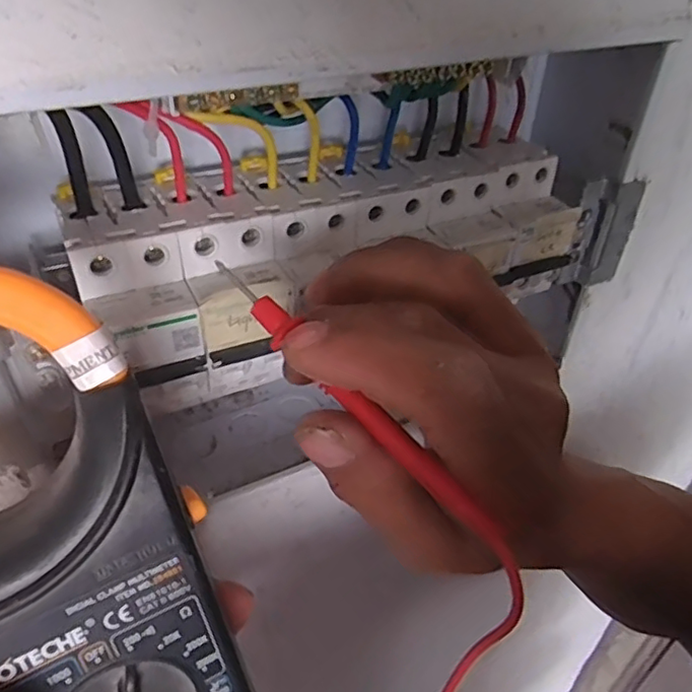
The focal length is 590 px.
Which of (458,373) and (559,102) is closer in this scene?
(458,373)

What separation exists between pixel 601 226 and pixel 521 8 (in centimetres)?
12.9

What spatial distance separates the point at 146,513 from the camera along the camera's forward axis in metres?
0.153

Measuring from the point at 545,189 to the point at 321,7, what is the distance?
0.154 metres

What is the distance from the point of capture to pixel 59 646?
0.492 feet

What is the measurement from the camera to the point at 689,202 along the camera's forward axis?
0.320m

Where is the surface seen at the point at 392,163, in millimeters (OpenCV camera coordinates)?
(21, -82, 266)

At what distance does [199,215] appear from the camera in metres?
0.220

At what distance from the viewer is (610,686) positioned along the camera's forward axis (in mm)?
808

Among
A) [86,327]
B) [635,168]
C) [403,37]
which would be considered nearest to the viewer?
[86,327]

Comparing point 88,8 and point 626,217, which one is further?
point 626,217

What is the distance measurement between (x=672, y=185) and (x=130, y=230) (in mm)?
266

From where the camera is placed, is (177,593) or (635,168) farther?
(635,168)

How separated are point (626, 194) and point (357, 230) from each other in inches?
5.48

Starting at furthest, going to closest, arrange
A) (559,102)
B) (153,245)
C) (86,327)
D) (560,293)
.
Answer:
(560,293) → (559,102) → (153,245) → (86,327)

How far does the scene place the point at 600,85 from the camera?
0.287 m

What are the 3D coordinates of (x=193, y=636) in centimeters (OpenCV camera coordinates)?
(-4.2, 8.1, 16.5)

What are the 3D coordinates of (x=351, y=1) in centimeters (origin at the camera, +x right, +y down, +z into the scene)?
(0.2, -10.2, 17.6)

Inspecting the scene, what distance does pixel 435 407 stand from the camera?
14.9 centimetres

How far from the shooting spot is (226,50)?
167mm

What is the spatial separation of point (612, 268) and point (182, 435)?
24.1cm

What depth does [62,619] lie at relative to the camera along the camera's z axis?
5.84 inches
